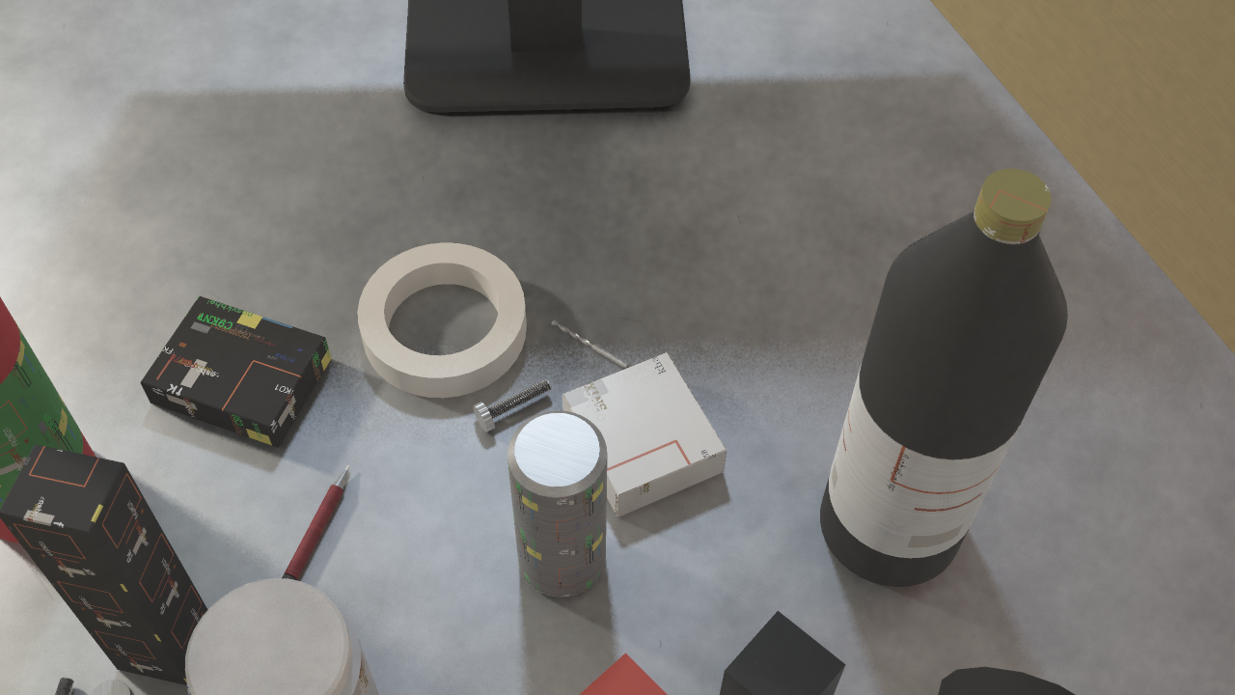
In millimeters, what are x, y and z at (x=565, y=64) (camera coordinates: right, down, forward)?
(-40, -219, 1066)

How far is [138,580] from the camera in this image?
69.4 centimetres

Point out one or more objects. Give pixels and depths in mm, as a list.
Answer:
- can [559, 501]: 723 mm
- bolt [507, 404]: 890 mm

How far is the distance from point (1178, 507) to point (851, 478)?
241 mm

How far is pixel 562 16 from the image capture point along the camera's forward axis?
1.045 m

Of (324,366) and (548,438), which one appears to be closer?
(548,438)

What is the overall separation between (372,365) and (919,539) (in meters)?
0.372

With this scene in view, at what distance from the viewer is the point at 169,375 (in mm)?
881

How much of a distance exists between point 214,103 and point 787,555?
1.825 feet

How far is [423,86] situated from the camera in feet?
3.448

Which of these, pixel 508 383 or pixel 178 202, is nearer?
pixel 508 383

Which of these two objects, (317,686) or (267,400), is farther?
(267,400)

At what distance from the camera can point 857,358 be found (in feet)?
3.044

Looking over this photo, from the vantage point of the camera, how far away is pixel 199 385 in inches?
34.55

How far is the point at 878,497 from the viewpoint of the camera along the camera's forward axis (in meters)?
0.760

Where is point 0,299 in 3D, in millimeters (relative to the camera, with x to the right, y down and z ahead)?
(-325, -25, 726)

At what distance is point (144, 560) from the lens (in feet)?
2.286

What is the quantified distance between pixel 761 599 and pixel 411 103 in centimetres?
47.1
